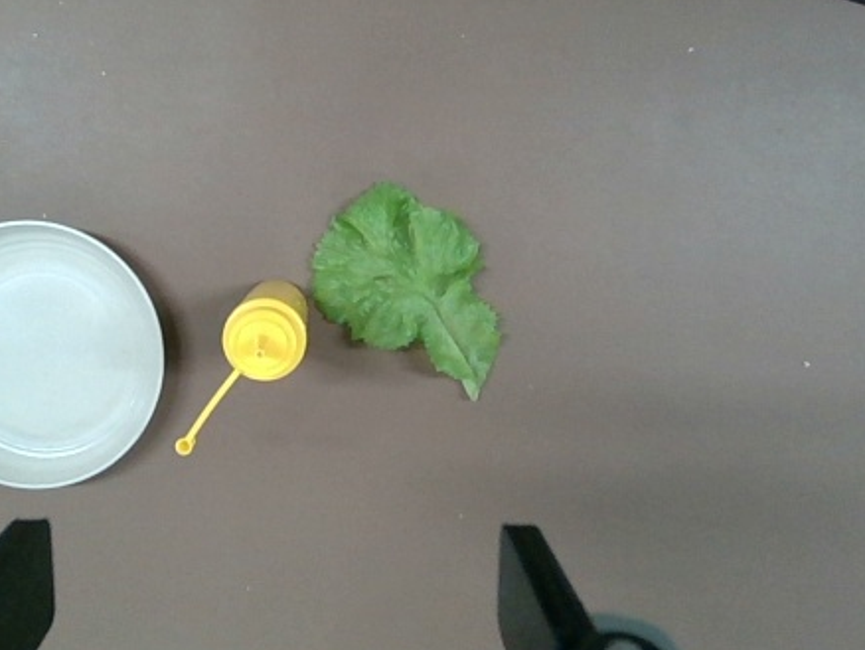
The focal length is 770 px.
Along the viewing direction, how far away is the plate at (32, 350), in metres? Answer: 0.575 metres
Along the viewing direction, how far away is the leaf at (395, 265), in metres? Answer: 0.560 metres
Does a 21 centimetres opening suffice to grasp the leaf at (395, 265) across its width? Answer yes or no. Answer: yes
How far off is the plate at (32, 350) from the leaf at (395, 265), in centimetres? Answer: 28.1 centimetres
